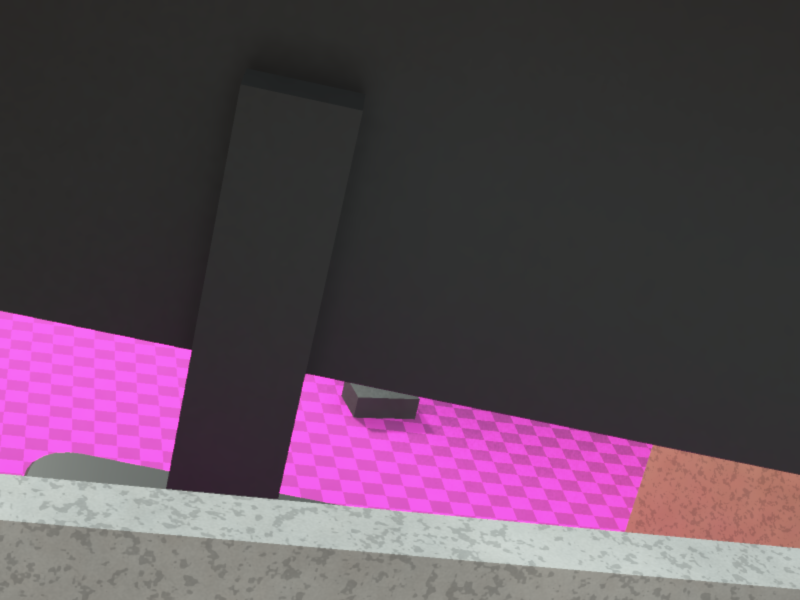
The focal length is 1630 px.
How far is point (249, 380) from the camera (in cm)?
77.8
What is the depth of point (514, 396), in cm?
80.8
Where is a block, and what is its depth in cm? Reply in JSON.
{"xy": [378, 402], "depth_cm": 105.7}
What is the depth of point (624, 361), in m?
0.799
